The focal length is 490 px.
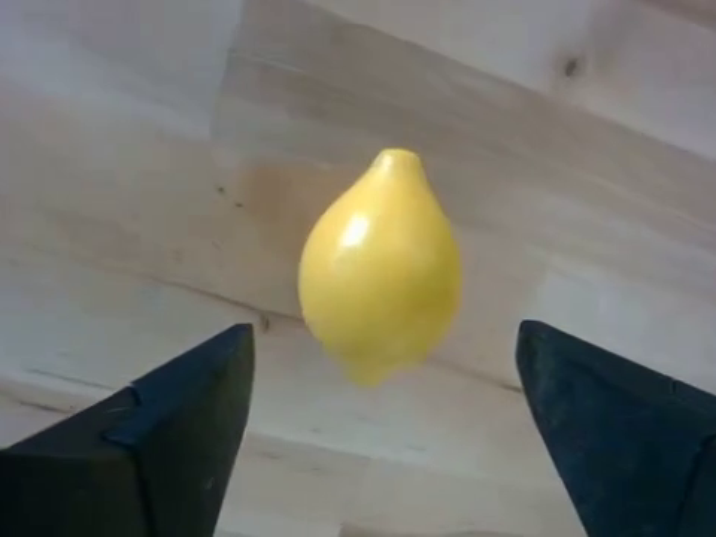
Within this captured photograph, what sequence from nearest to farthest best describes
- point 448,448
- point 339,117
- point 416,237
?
1. point 416,237
2. point 339,117
3. point 448,448

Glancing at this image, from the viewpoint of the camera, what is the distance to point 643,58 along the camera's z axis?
14.4 cm

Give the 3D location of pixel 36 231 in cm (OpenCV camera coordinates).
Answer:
(-9.4, -1.1, 14.0)

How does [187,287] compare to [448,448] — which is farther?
[448,448]

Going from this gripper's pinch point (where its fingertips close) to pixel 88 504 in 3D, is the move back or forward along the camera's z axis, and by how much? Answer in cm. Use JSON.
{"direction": "back", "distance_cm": 5.9}

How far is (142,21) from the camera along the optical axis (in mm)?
127

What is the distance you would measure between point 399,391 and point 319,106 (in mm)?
97

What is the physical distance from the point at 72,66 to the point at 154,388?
10.1 centimetres

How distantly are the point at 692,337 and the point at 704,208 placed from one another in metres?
0.048

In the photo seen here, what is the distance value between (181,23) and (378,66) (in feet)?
0.177

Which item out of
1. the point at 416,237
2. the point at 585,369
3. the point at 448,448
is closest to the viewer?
the point at 585,369

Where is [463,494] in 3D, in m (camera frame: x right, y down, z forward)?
(0.040, 0.087, 0.187)

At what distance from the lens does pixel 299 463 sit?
17.4 cm

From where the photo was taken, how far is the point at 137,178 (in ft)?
0.454

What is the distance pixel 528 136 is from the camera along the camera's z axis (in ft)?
0.483

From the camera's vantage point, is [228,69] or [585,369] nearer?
[585,369]

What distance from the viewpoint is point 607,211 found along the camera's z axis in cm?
15.7

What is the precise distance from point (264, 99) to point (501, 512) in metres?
0.175

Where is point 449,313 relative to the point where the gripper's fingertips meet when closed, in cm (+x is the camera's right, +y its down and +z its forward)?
(1.5, -0.6, 2.0)

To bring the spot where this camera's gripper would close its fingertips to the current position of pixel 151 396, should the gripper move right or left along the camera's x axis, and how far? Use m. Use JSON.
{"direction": "left", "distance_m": 0.040}

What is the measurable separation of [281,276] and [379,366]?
0.145 ft

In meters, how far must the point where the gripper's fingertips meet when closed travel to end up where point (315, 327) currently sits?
0.028

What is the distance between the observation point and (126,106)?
13.2 centimetres

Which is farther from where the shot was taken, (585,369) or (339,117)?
(339,117)

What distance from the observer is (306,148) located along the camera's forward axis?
141 millimetres

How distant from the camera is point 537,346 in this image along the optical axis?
9.7 centimetres

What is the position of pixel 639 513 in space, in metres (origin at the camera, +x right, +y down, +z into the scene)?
(0.041, 0.036, 0.071)
